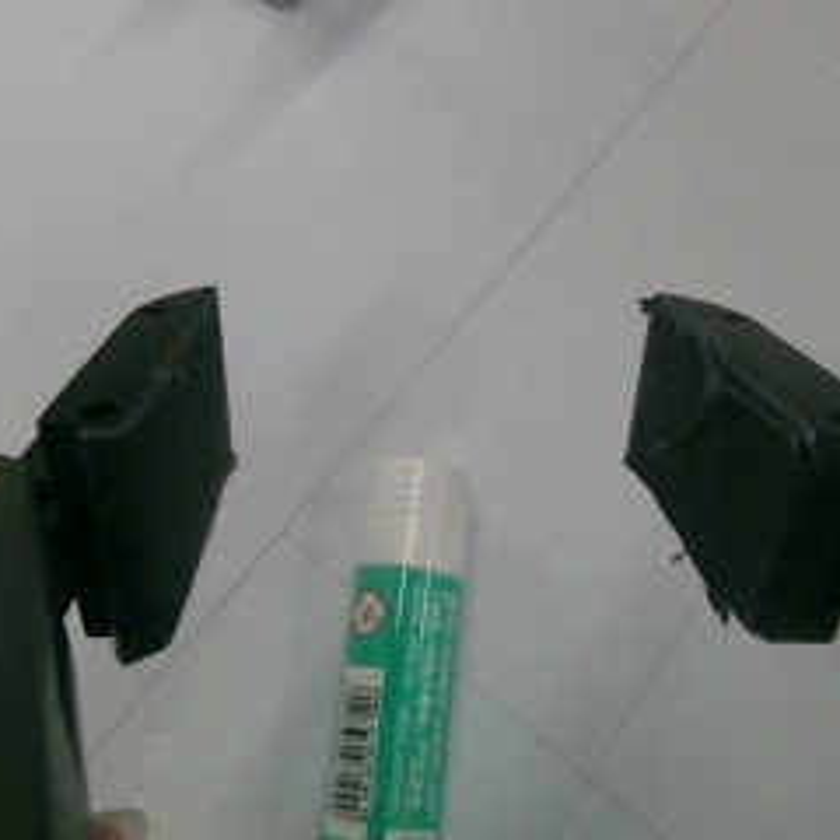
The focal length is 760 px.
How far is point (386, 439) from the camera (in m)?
0.201
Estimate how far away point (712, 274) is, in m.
0.219
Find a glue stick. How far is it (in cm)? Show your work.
Position in the image: (390, 757)
Endpoints: (348, 646), (452, 658)
Apparent span = sqrt((452 - 348)^2 + (658 - 646)^2) = 105 px
True span ≈ 2.2 cm
Distance from the camera = focal length * true span / apparent span = 760 * 2.2 / 105 = 15.9 cm
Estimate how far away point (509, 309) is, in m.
0.215
